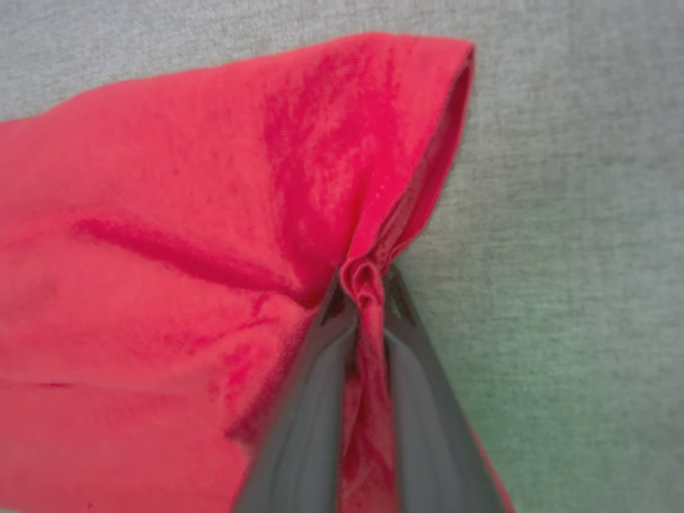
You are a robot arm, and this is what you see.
Q: Could you estimate how far pixel 508,303 is from the camera?
A: 9 cm
Q: Estimate how far from the lens pixel 551,66 is.
A: 8 cm
Q: Need depth of pixel 484,140 from the camera.
A: 9 cm
Q: camera to pixel 470,169 distance pls
A: 9 cm
Q: Kindly provide the distance between pixel 329,146 and pixel 342,106.
A: 1 cm
